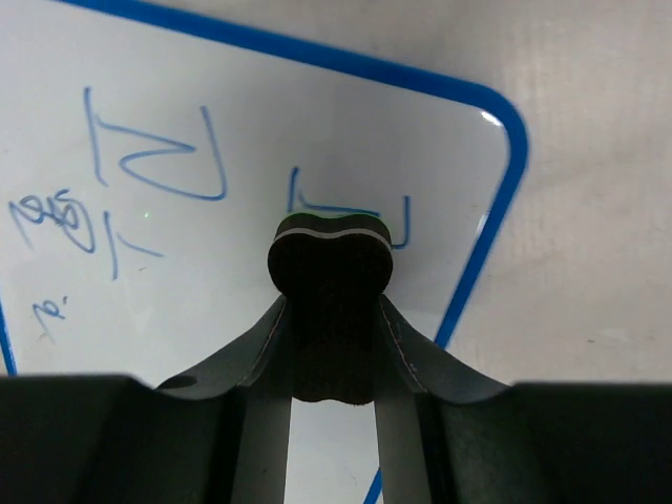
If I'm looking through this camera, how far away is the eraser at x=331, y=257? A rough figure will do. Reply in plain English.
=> Roughly 14 centimetres.
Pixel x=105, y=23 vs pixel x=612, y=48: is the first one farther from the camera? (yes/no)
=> yes
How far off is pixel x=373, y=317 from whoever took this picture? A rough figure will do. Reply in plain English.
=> Approximately 13 centimetres.
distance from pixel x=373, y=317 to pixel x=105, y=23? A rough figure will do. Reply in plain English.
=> About 13 centimetres, straight-line.
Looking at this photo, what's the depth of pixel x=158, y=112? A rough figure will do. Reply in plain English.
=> Roughly 14 centimetres from the viewpoint.
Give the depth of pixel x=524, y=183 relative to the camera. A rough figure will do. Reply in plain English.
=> Somewhere near 13 centimetres.
